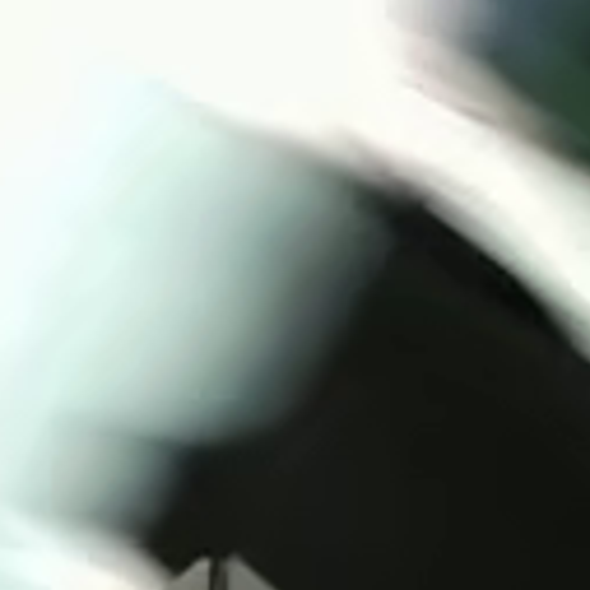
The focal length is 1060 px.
the spot at pixel (x=322, y=174) camera range: 43.5 cm
the spot at pixel (x=295, y=383) depth value: 43.4 cm
the spot at pixel (x=202, y=67) observed depth: 43.8 cm
camera-to-spot at pixel (x=58, y=425) distance: 44.2 cm
depth to the spot at pixel (x=480, y=318): 42.6 cm
distance between the spot at pixel (x=202, y=67) and the spot at pixel (x=58, y=425): 16.0 cm
the spot at pixel (x=2, y=378) depth (from camera): 44.5 cm
measured depth of the spot at pixel (x=81, y=16): 44.3 cm
